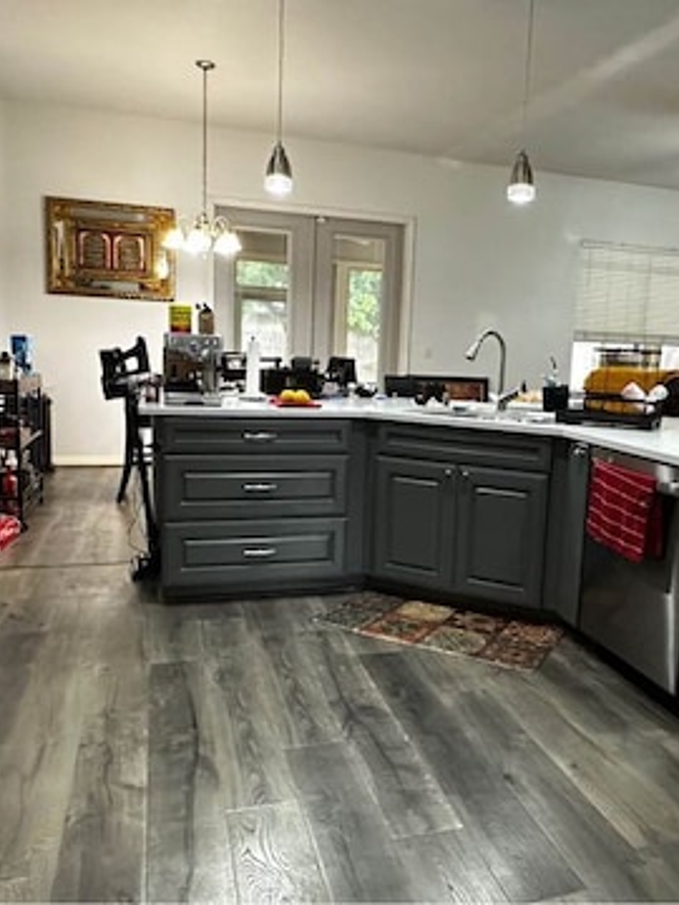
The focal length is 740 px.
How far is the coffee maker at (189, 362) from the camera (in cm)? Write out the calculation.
Endpoints: (192, 333), (192, 398)
Physical span ≈ 30.8 cm
Span in the image = 398 - 333 = 65 px
Distance from the camera = focal length * physical span / span in the image = 740 * 30.8 / 65 = 350.6 cm
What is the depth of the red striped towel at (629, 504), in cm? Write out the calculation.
Endpoints: (626, 465), (626, 559)
Physical span ≈ 32.7 cm
Span in the image = 559 - 465 = 94 px
Distance from the camera = focal length * physical span / span in the image = 740 * 32.7 / 94 = 257.4 cm
